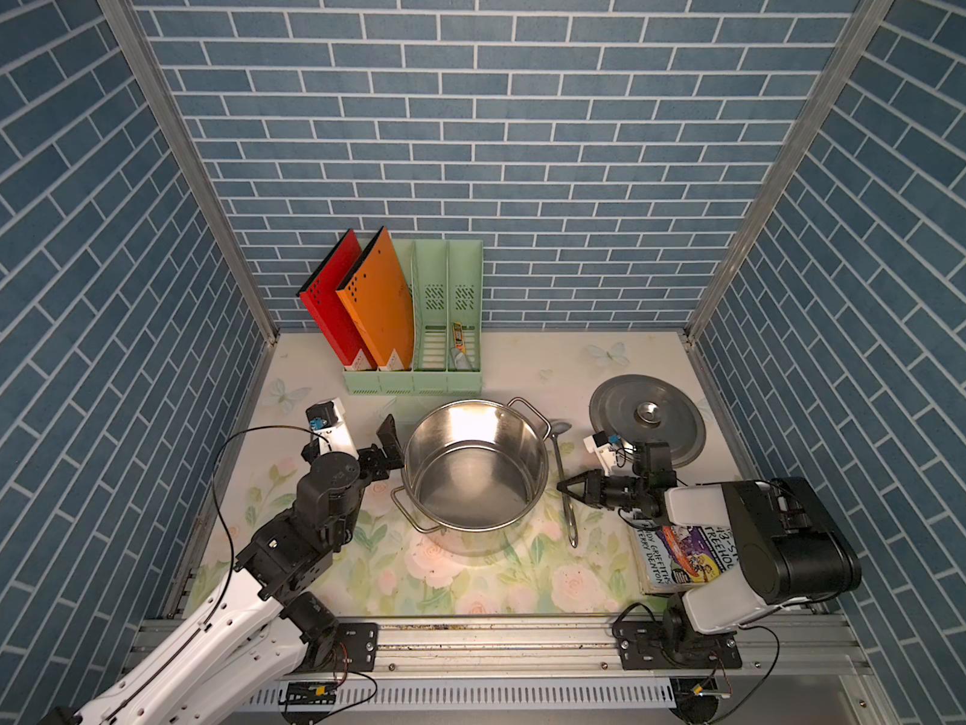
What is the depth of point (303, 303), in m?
0.887
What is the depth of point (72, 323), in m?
0.630
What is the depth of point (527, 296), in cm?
118.0
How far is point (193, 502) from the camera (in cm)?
91.5
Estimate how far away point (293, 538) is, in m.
0.526
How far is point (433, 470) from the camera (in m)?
0.952
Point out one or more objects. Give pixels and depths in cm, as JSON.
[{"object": "red folder", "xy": [320, 291], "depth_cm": 90.6}, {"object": "orange folder", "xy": [377, 295], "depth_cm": 90.9}, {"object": "small item in organizer", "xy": [462, 359], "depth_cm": 114.7}, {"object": "green file organizer", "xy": [447, 280], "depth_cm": 112.5}]
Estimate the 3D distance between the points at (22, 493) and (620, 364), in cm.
115.9
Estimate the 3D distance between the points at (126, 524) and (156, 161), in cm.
64.1
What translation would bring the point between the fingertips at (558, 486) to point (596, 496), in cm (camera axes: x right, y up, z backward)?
4.9, 0.7, 9.6
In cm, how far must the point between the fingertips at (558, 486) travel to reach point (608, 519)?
12.1
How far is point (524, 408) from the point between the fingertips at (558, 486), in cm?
18.5
